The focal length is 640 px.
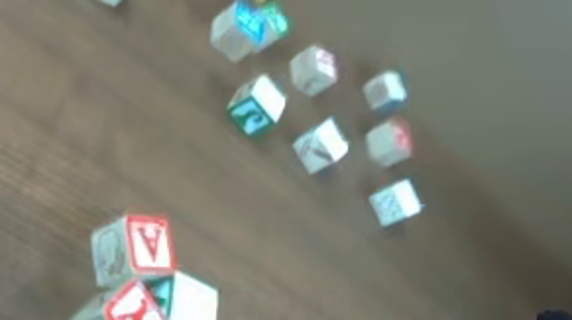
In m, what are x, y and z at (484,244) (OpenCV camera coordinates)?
(0.223, 0.095, 0.757)

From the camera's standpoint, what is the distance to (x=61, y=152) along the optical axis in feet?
1.115

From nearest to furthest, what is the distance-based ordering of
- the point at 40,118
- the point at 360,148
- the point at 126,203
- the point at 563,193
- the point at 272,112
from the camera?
the point at 40,118
the point at 126,203
the point at 272,112
the point at 360,148
the point at 563,193

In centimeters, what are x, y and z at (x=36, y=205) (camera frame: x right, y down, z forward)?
(-12.6, 2.3, 31.3)

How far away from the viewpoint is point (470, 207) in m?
0.773

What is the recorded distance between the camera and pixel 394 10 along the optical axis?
0.654m

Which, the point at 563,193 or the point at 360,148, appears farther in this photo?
the point at 563,193

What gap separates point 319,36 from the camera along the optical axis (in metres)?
0.655

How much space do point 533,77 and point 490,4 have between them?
4.38 inches

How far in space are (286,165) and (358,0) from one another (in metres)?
0.228

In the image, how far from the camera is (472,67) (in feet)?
2.303

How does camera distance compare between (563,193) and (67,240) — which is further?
(563,193)

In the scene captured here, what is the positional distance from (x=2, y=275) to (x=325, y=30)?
1.518 ft

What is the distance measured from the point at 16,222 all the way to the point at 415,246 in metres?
0.411

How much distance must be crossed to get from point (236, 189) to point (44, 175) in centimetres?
15.2

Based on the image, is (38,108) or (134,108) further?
(134,108)

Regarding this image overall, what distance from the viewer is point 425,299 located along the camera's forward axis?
590 mm

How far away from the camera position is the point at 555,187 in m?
0.830

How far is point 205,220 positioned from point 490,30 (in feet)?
1.320

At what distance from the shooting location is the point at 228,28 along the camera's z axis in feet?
1.612

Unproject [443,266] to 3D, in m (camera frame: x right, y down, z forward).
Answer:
(0.152, 0.103, 0.649)

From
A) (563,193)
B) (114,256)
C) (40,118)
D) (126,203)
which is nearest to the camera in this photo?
(114,256)

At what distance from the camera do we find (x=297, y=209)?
0.494 metres
